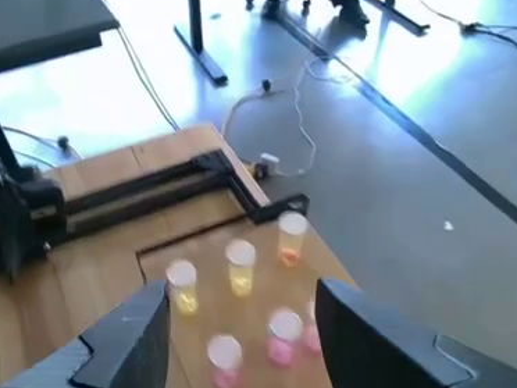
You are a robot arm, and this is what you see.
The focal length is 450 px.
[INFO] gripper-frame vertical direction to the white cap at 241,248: down
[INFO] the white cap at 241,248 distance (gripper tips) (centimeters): 31.3
